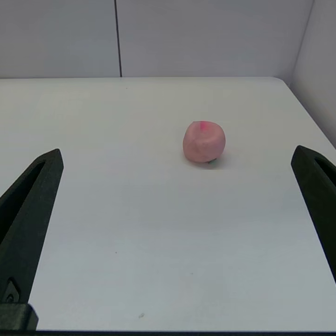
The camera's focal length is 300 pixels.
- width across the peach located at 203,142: 5.7 cm
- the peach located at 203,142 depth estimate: 39.3 cm
